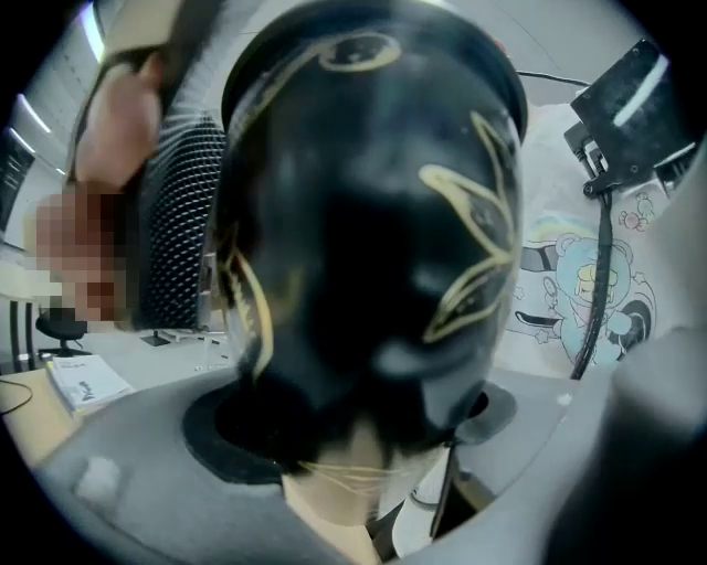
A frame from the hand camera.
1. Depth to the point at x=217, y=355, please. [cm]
I'd say 198.2 cm.
